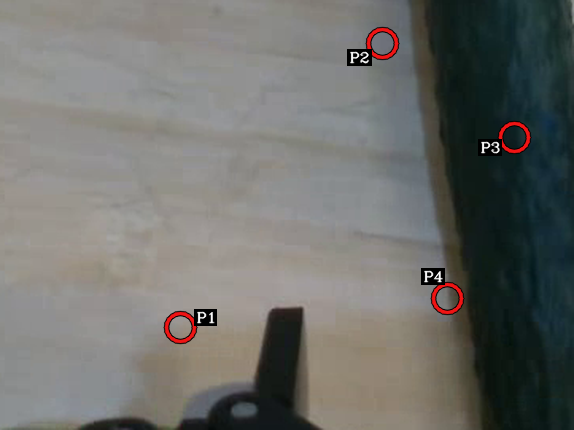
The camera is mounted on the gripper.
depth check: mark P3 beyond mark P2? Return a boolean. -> False
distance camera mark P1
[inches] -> Approximately 10.9 inches.
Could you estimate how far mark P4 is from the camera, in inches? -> Approximately 10.6 inches.
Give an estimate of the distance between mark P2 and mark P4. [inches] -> About 3.1 inches apart.
